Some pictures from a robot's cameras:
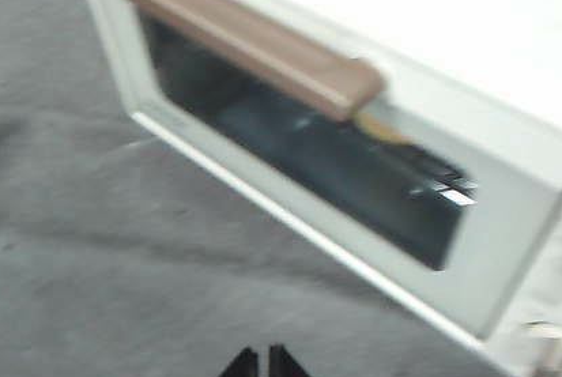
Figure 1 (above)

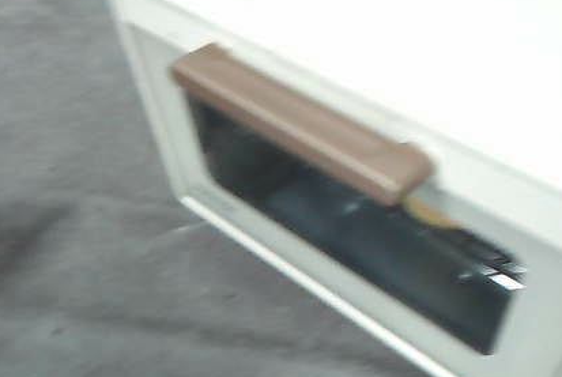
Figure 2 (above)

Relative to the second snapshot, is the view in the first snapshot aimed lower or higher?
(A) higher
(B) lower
B
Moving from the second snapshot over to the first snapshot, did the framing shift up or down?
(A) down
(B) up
A
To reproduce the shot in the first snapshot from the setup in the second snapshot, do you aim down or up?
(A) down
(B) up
A
